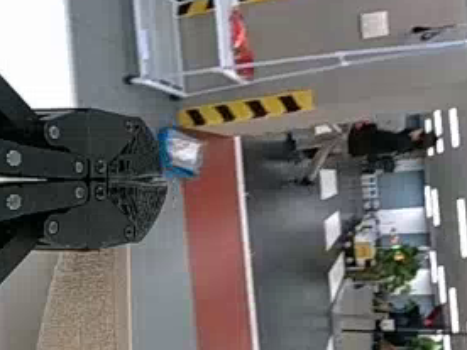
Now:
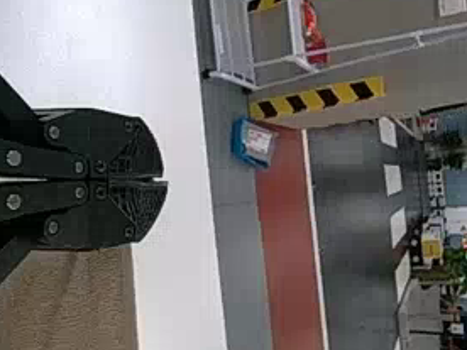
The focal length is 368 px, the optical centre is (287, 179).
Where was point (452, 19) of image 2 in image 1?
[374, 42]
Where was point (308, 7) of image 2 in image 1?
[238, 19]
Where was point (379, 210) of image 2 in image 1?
[313, 214]
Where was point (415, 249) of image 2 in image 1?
[349, 250]
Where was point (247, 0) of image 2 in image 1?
[177, 5]
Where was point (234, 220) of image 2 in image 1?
[158, 232]
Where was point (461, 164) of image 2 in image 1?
[393, 168]
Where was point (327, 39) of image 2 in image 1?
[255, 53]
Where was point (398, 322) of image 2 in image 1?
[331, 320]
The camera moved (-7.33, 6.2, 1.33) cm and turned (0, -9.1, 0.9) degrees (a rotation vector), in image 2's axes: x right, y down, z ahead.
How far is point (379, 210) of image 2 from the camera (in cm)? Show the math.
Match in image 1: (313, 214)
Lens distortion: small
Corrected for the turn = (313, 214) rotated by (0, 9.1, -0.9) degrees = (373, 214)
Parallax in x = 373 - 379 = -6 px, too small to triangulate
Depth: about 560.6 cm
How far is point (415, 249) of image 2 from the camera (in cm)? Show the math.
Match in image 1: (349, 250)
Lens distortion: small
Corrected for the turn = (349, 250) rotated by (0, 9.1, -0.9) degrees = (412, 251)
Parallax in x = 412 - 415 = -3 px, too small to triangulate
Depth: about 819.9 cm
